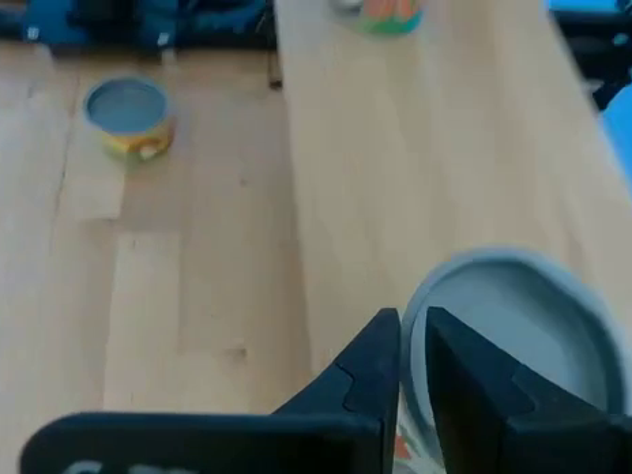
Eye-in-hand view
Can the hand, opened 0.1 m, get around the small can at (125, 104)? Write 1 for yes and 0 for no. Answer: 1
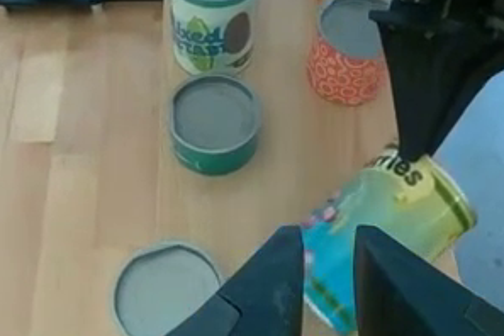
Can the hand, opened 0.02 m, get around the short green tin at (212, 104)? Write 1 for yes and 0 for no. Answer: 0
